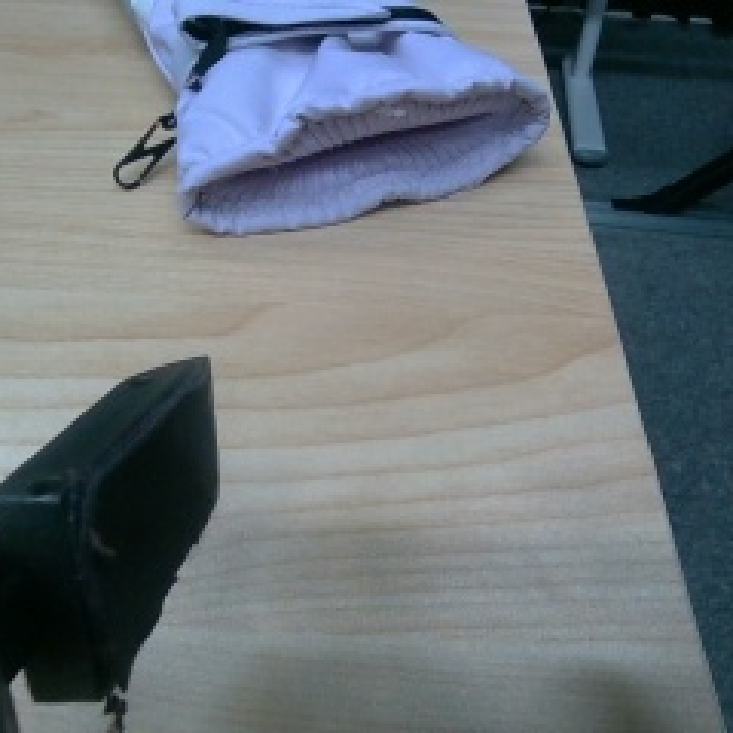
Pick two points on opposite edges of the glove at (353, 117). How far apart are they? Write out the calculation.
Physical size ≈ 11.5 cm
Edges: (178, 117), (548, 117)
Apparent size = 548 - 178 = 370 px
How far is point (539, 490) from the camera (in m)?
0.140
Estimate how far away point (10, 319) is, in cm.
16.8
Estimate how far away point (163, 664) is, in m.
0.113
